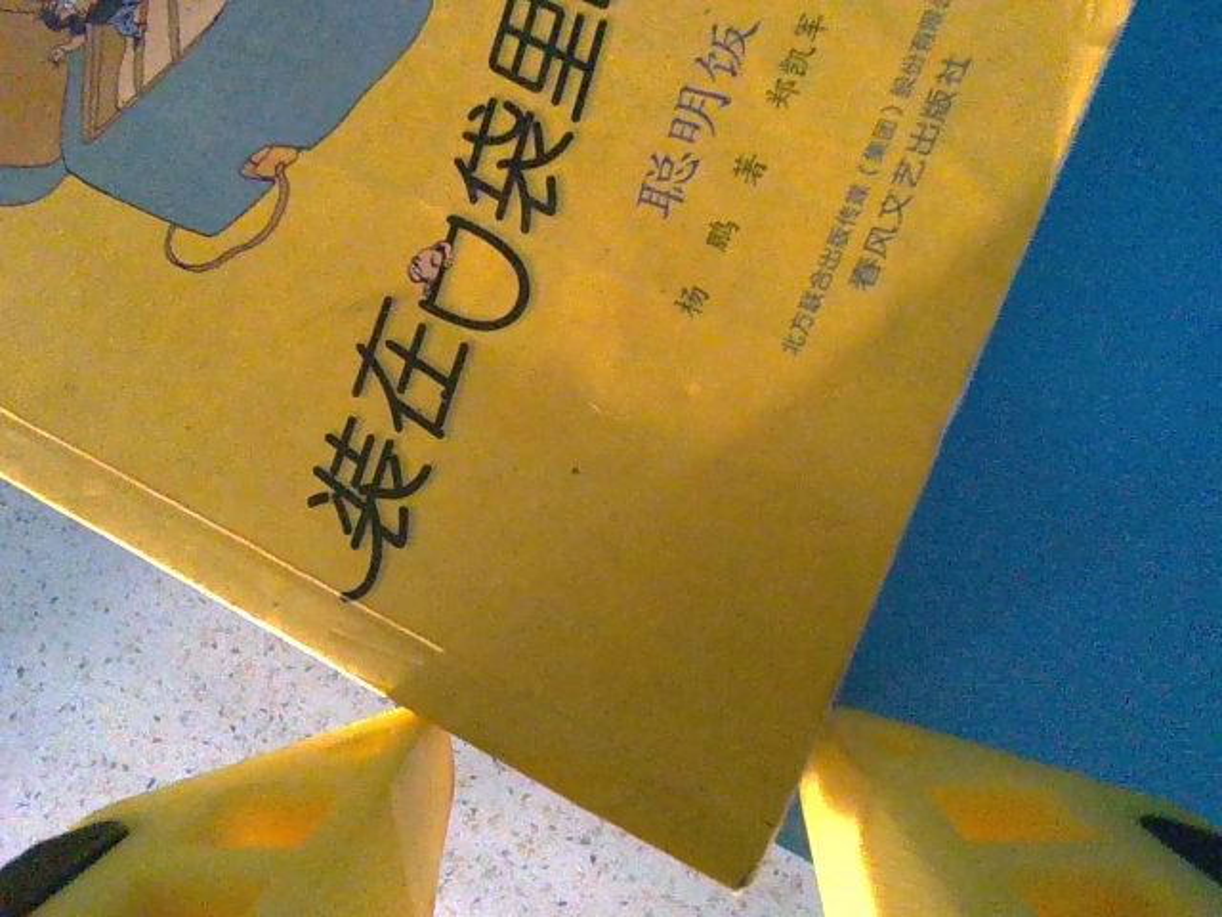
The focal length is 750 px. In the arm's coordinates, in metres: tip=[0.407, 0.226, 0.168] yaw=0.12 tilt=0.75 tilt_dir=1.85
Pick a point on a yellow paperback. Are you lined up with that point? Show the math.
Yellow paperback: at (571, 383)
Going straight down, the gripper lands at: (625, 744)
Gap right in the image ~ -0.002 m
Gap up in the image ~ 0.041 m
Image right, in the arm's axes = (cos(yaw), sin(yaw)) = (cos(0.12), sin(0.12)) = (0.993, 0.120)
Image up, in the arm's axes = (-sin(yaw), cos(yaw)) = (-0.120, 0.993)
Move = gap right * image right + gap up * image up = -0.002 * (0.993, 0.120) + 0.041 * (-0.120, 0.993) = (-0.007, 0.040) m
New position = tip + move = (0.407, 0.226) + (-0.007, 0.040) = (0.400, 0.266) m
Length of the move = sqrt((-0.007)**2 + 0.040**2) = 0.041 m
Lined up (within 0.02 m)? 0.041 >= 0.02, so no
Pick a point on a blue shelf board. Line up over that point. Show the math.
Blue shelf board: at (1068, 478)
Going straight down, the gripper lands at: (625, 744)
Gap right in the image ~ 0.059 m
Gap up in the image ~ 0.033 m
Image right, in the arm's axes = (cos(yaw), sin(yaw)) = (cos(0.12), sin(0.12)) = (0.993, 0.120)
Image up, in the arm's axes = (-sin(yaw), cos(yaw)) = (-0.120, 0.993)
Move = gap right * image right + gap up * image up = 0.059 * (0.993, 0.120) + 0.033 * (-0.120, 0.993) = (0.055, 0.040) m
New position = tip + move = (0.407, 0.226) + (0.055, 0.040) = (0.462, 0.266) m
Length of the move = sqrt(0.055**2 + 0.040**2) = 0.068 m
Lined up already (within 0.02 m)? 0.068 >= 0.02, so no
